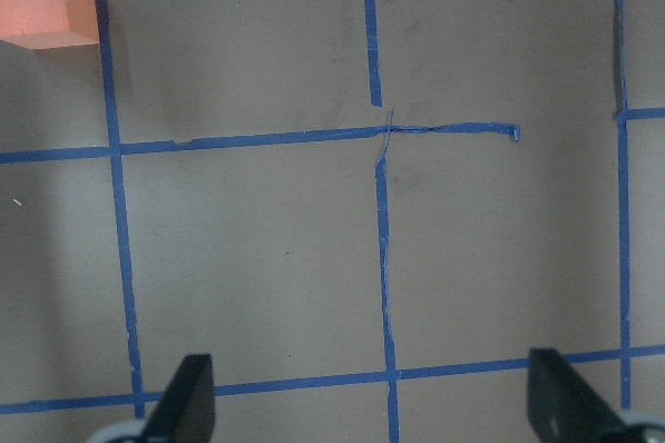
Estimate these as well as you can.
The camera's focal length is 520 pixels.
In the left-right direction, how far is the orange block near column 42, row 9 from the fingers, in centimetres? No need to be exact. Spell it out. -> left: twenty-four centimetres
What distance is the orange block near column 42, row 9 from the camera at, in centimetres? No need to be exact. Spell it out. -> forty-one centimetres
